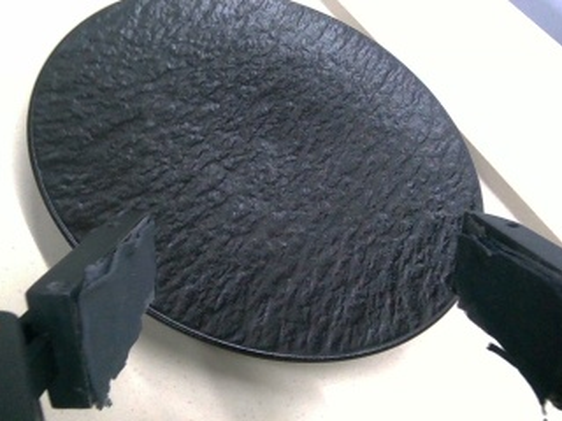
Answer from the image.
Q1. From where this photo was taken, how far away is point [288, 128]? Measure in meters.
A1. 0.199 meters

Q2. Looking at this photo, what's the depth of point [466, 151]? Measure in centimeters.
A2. 21.0 centimeters

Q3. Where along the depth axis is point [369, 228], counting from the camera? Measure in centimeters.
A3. 17.6 centimeters

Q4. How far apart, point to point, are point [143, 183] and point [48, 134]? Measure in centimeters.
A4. 3.8 centimeters

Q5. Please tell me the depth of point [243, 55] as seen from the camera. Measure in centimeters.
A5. 21.6 centimeters

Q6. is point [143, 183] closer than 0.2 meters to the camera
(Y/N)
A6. Y

